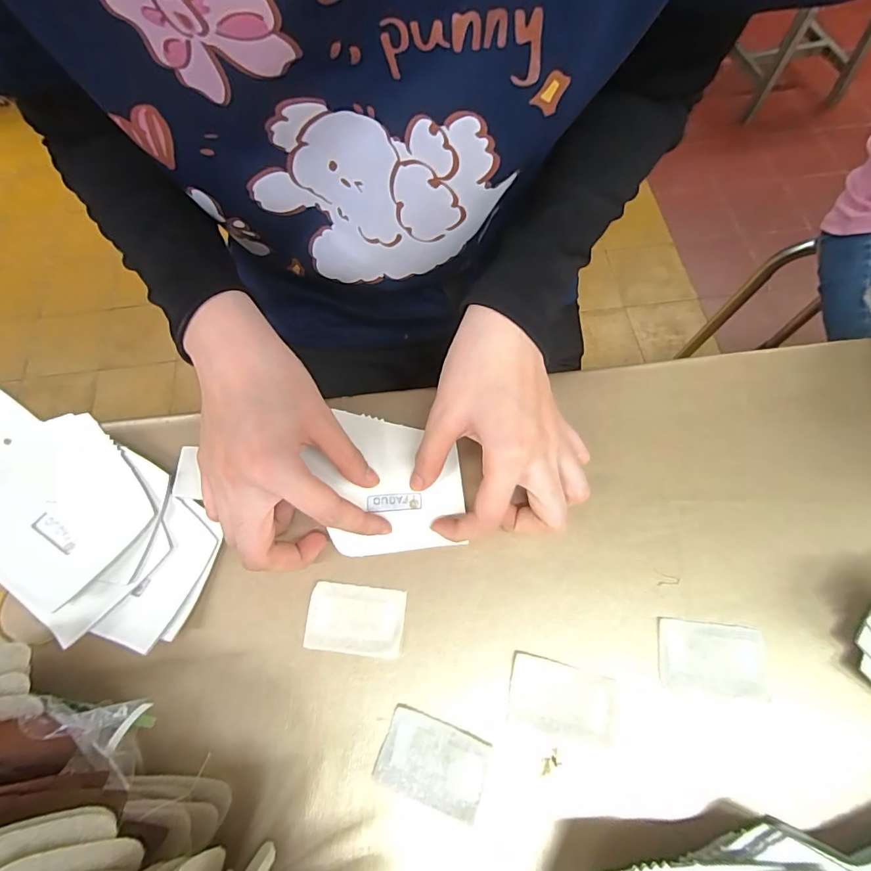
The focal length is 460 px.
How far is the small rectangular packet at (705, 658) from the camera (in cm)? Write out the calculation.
Opposite edges: (657, 652), (765, 665)
Actual size ≈ 5.8 cm
Size in the image = √((765 − 657)² + (665 − 652)²) = 109 px
Depth = focal length × actual size / size in the image = 460 × 5.8 / 109 = 24.5 cm
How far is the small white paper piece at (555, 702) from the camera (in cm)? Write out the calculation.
Opposite edges: (509, 686), (613, 715)
Actual size ≈ 5.8 cm
Size in the image = √((613 − 509)² + (715 − 686)²) = 108 px
Depth = focal length × actual size / size in the image = 460 × 5.8 / 108 = 24.7 cm
